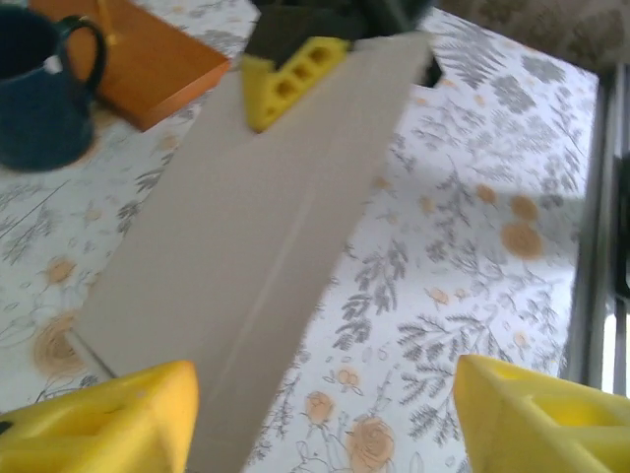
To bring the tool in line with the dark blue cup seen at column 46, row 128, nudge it left.
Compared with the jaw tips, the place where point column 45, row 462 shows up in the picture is lower.
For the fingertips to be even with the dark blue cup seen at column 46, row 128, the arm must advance 21.0 centimetres.
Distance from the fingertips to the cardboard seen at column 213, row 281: 9.1 centimetres.
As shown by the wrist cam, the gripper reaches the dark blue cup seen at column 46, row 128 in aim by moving up.
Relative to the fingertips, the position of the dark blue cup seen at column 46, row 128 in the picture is higher.
